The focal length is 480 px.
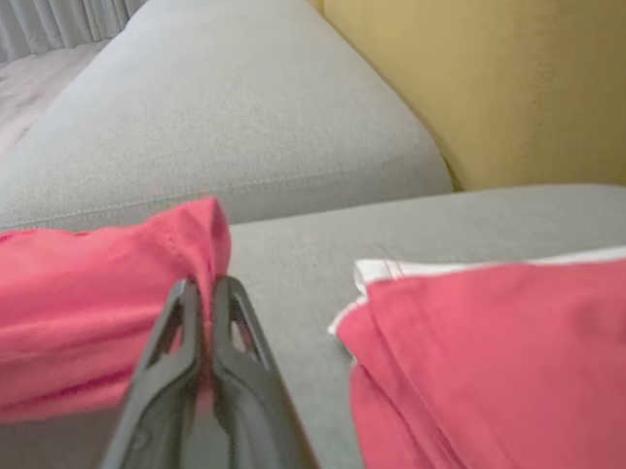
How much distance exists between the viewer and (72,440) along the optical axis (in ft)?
0.585

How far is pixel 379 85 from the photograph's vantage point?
2.092ft

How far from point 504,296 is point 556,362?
0.036 m

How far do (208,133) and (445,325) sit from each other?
0.392 metres

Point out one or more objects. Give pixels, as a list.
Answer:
- garment [46,306]

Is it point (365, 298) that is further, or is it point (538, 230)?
point (538, 230)

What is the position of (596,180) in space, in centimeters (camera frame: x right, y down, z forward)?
(23.1, -4.4, 45.7)

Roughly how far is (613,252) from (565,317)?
70 millimetres

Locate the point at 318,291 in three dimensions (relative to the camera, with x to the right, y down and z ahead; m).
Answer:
(0.002, 0.031, 0.262)

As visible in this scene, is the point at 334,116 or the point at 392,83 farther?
the point at 392,83

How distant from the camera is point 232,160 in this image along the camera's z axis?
18.93 inches

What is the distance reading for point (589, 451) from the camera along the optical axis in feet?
0.445

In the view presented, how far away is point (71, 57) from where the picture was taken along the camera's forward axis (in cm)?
284.6

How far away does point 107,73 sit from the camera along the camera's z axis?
2.586ft

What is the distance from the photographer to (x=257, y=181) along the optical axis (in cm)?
46.8

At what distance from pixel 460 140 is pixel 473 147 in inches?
0.90

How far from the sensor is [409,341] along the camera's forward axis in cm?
18.4

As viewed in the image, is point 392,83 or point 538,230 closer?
point 538,230
